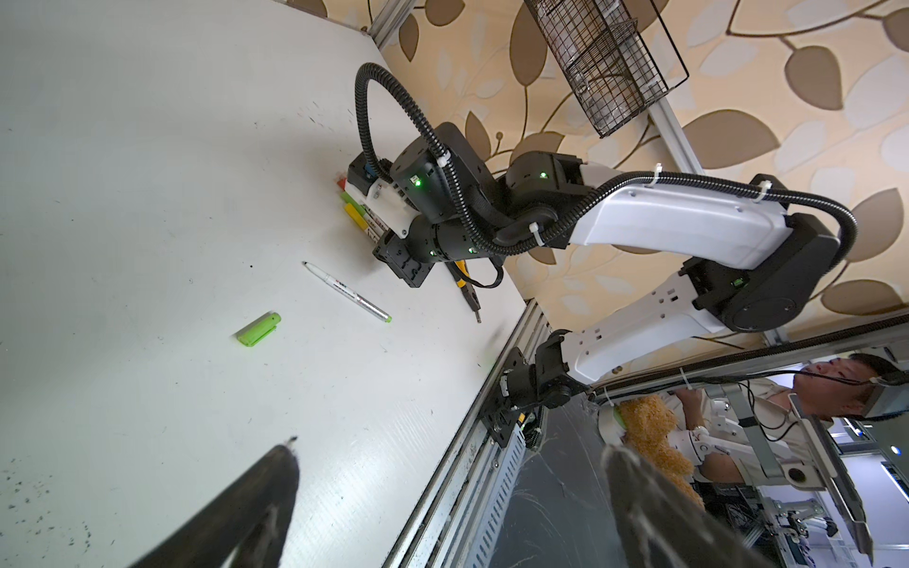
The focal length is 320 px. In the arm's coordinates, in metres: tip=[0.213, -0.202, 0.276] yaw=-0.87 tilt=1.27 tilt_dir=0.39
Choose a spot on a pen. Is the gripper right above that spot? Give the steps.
Pen: at (314, 269)
Going straight down, the gripper lands at: (204, 524)
Offset right in the image ≈ 0.012 m
Offset up in the image ≈ 0.238 m
Image right, in the arm's axes = (cos(yaw), sin(yaw)) = (cos(-0.87), sin(-0.87)) = (0.645, -0.764)
Image up, in the arm's axes = (-sin(yaw), cos(yaw)) = (0.764, 0.645)
Move = offset right * image right + offset up * image up = 0.012 * (0.645, -0.764) + 0.238 * (0.764, 0.645) = (0.190, 0.144) m
Goal = tip + move = (0.213, -0.202) + (0.190, 0.144) = (0.403, -0.058) m
Distance to move = sqrt(0.190^2 + 0.144^2) = 0.238 m
Lined up (within 0.02 m)? 0.238 >= 0.02, so no
